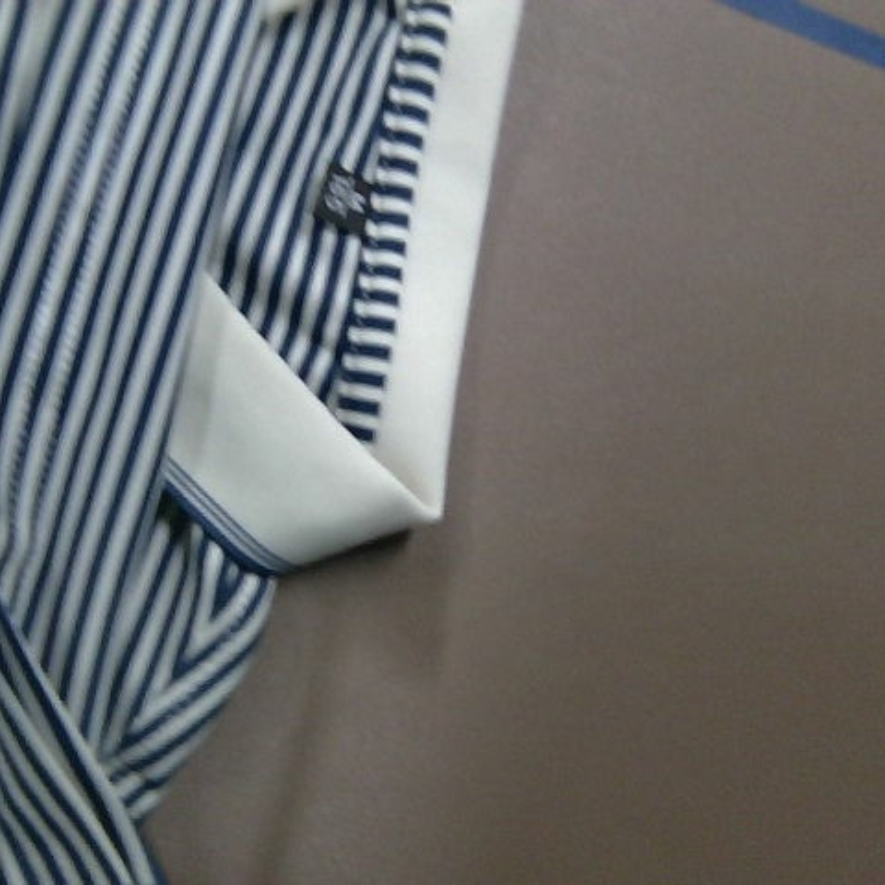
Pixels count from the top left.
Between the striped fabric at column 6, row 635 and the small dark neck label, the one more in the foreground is the striped fabric.
